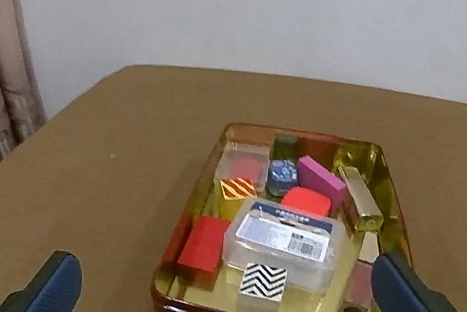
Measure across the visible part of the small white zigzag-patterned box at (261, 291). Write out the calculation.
Real span: about 3.0 cm
Edges: (239, 286), (283, 296)
Span in pixels = sqrt((283 - 239)^2 + (296 - 286)^2) = 45 px
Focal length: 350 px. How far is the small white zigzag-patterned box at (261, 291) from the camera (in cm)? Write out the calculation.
Depth = focal length * real span / span in pixels = 350 * 3.0 / 45 = 23.3 cm
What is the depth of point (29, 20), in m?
0.72
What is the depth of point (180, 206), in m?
0.34
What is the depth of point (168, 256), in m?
0.24
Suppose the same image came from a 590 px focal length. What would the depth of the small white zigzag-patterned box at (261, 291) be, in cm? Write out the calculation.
Depth = focal length * real span / span in pixels = 590 * 3.0 / 45 = 39.3 cm
